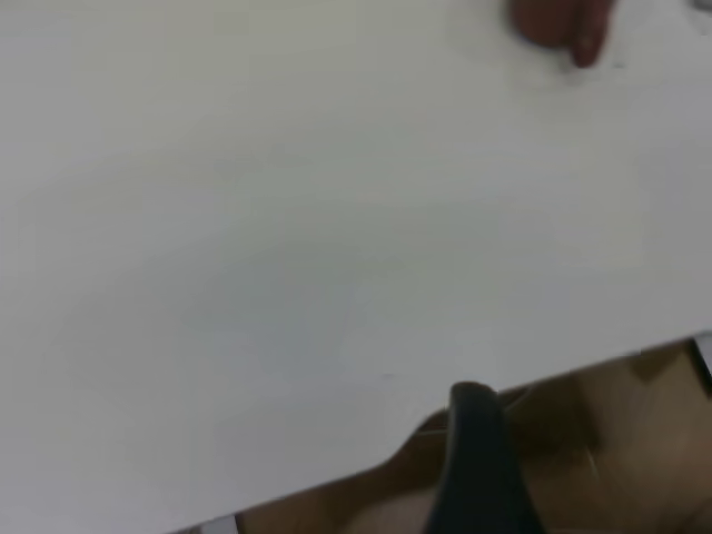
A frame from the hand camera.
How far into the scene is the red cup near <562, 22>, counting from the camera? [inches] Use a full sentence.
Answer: The distance between the lens and the red cup near <562, 22> is 20.4 inches.
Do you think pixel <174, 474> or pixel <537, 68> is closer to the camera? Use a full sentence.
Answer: Weighing pixel <174, 474> against pixel <537, 68> for camera distance, the nearer is pixel <174, 474>.
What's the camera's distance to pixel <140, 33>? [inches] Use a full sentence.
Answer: Pixel <140, 33> sits 22.8 inches from the camera.
